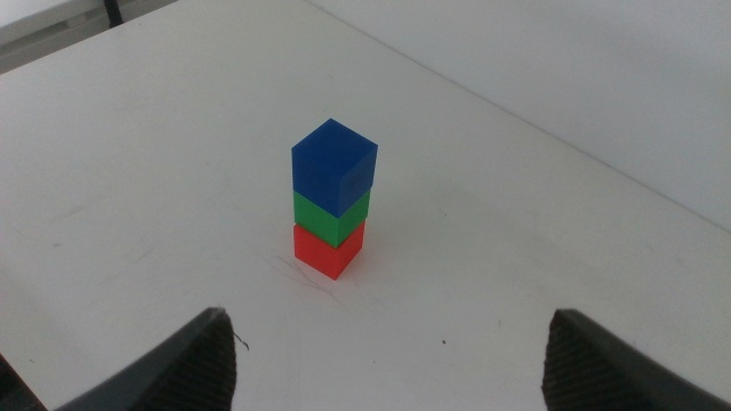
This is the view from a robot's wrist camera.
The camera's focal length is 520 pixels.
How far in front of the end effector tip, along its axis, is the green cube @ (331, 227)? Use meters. Around 0.32 meters.
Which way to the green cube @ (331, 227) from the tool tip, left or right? Left.
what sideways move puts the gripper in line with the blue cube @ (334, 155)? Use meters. 0.03 meters to the left.
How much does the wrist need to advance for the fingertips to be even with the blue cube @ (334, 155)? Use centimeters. Around 30 centimeters.
